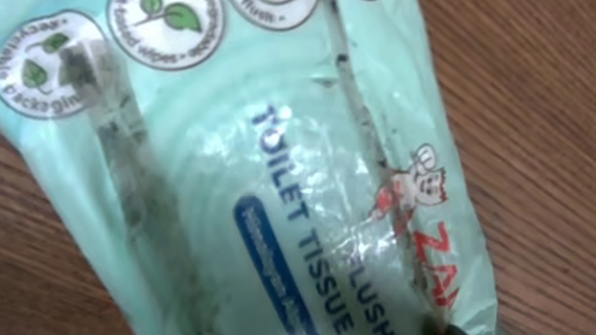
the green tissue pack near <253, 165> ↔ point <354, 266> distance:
2.4 centimetres
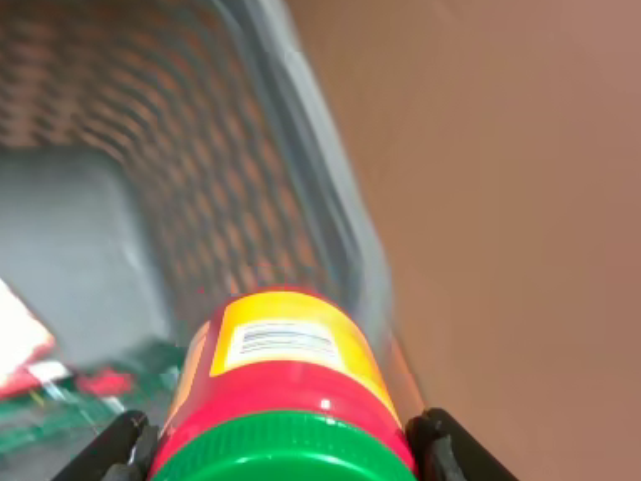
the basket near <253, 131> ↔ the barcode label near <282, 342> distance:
29.7 centimetres
